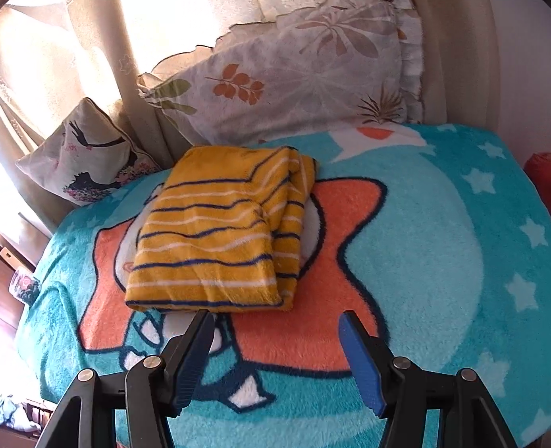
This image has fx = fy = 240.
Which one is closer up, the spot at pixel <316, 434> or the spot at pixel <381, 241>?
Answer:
The spot at pixel <316, 434>
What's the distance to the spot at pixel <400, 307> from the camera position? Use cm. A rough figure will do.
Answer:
19 cm
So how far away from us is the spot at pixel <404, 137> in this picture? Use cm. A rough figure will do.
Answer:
34 cm
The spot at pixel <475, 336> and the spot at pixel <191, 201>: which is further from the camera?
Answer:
The spot at pixel <191, 201>
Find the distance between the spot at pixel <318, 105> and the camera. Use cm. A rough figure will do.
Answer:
36 cm
